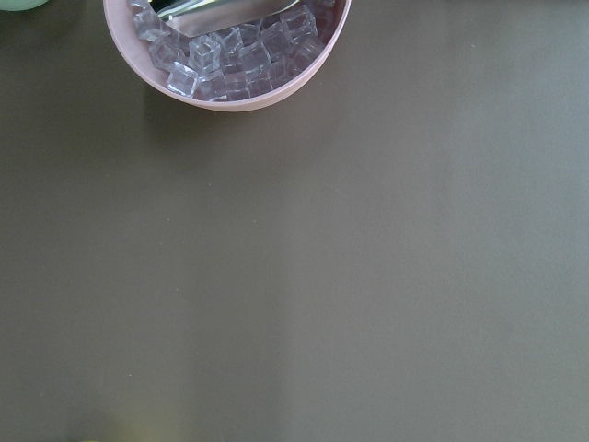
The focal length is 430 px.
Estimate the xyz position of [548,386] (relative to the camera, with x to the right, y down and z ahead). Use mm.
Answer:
(231, 152, 388)

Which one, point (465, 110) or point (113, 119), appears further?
point (113, 119)

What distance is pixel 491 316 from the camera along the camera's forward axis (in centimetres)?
39.5

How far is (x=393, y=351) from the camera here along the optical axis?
400 millimetres

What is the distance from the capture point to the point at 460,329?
1.302 ft

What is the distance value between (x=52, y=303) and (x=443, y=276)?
0.386 meters

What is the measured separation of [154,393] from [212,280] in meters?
0.124

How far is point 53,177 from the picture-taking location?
1.433ft

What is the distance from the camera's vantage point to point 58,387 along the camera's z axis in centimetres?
42.4

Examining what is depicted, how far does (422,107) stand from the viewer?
41.1 cm

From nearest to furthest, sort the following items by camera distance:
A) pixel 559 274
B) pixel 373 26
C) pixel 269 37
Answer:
pixel 269 37 < pixel 559 274 < pixel 373 26

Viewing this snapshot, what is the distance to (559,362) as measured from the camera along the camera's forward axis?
15.29 inches

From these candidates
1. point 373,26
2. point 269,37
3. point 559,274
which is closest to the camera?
point 269,37

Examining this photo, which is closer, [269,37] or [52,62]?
[269,37]

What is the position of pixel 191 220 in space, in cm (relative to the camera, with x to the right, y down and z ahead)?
(-10.3, 0.1, 42.3)

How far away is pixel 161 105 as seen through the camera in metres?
0.432

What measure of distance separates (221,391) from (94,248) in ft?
0.626

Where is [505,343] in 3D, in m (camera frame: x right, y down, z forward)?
(0.194, 0.115, 0.393)

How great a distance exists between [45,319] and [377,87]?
1.329ft

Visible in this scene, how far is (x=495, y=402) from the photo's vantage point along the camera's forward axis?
391 millimetres

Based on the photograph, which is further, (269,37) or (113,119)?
(113,119)

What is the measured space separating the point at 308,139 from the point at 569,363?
0.318m

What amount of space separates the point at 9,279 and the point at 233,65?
314 millimetres
